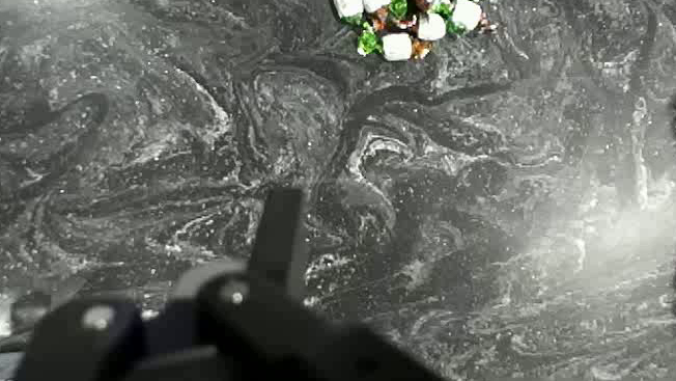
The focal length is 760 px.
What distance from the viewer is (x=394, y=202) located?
0.626 metres

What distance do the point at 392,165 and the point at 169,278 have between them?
19.6 cm

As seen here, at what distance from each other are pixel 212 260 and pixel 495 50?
28.3 centimetres

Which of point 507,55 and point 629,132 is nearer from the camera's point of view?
point 507,55

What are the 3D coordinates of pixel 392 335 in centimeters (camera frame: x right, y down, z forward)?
(4.6, 12.2, 65.3)

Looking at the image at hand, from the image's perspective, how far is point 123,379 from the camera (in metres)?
0.105

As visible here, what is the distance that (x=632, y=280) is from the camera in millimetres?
695

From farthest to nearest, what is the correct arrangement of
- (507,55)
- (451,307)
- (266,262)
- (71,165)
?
(451,307) > (507,55) > (71,165) > (266,262)

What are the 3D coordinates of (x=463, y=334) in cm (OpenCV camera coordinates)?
(10.9, 12.4, 66.8)

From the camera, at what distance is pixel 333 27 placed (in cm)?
58.2

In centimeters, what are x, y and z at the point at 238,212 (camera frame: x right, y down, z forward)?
(-7.7, 1.6, 59.9)

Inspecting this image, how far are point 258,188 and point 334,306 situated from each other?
0.119 meters

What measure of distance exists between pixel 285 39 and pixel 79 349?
49.2 cm

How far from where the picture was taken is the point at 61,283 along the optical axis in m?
0.584

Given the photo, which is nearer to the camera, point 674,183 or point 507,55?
point 507,55

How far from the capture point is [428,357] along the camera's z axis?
66.5 cm

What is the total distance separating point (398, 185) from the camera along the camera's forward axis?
0.623 metres

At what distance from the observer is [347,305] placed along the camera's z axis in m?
0.638

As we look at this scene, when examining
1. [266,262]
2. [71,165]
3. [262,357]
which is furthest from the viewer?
[71,165]

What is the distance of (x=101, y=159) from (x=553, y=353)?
1.391 feet

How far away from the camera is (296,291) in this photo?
0.139 m

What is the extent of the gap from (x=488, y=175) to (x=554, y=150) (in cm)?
6.3
